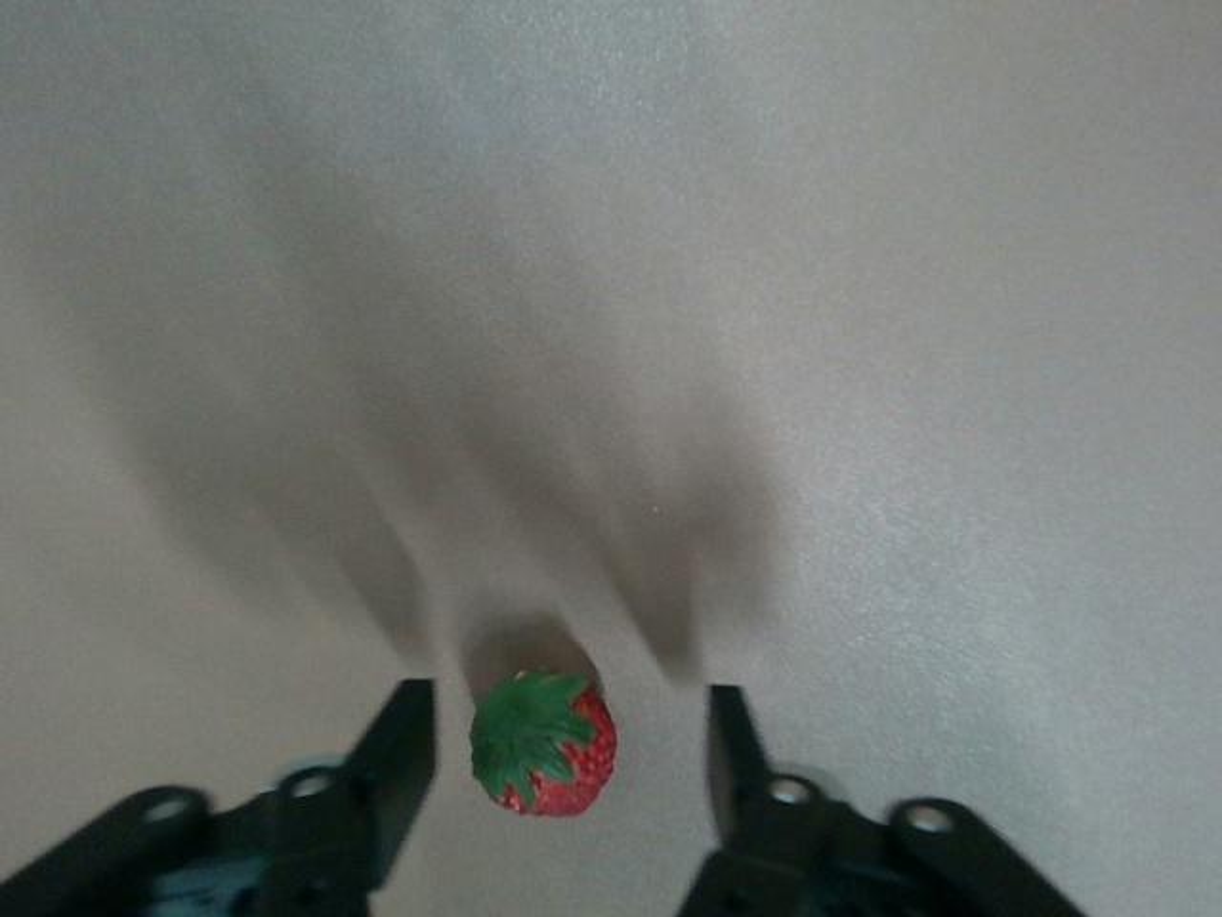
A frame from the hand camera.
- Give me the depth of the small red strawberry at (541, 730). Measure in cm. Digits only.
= 15.6
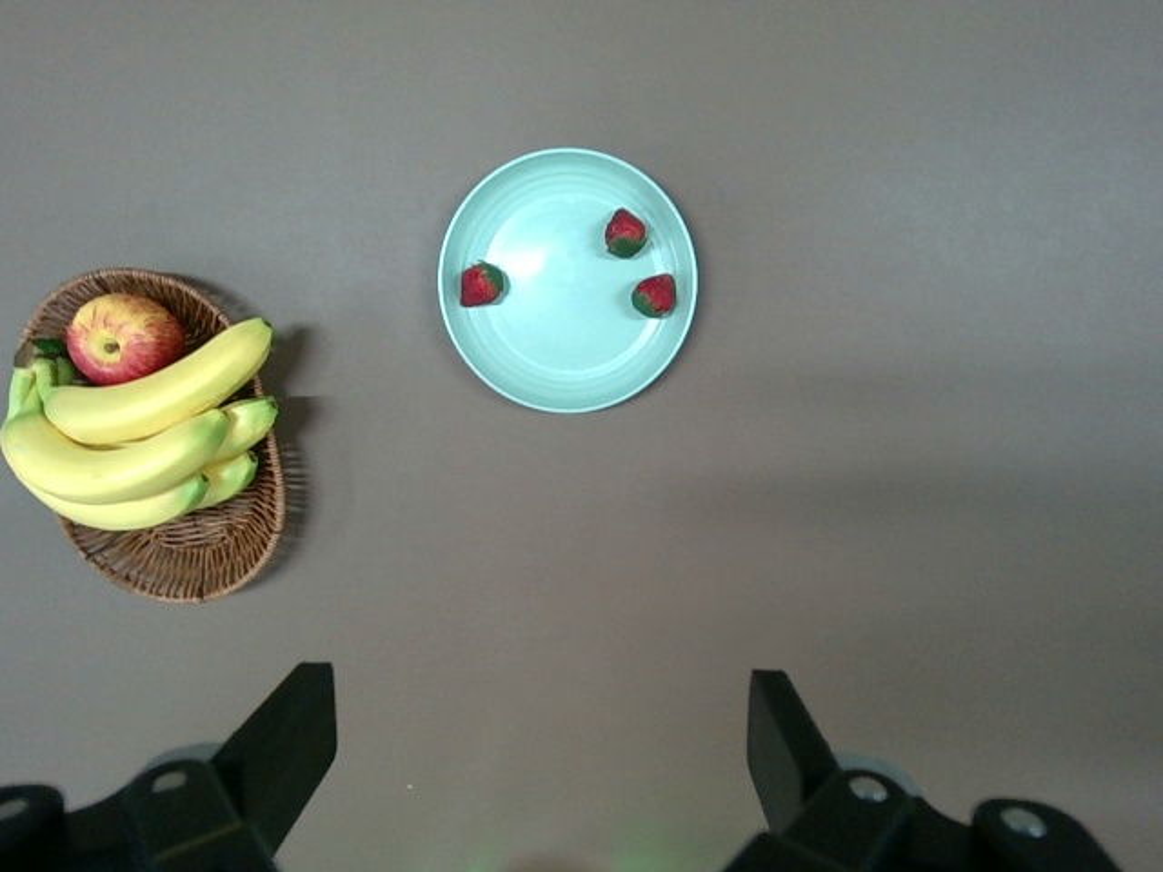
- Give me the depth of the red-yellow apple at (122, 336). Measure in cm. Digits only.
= 51.8
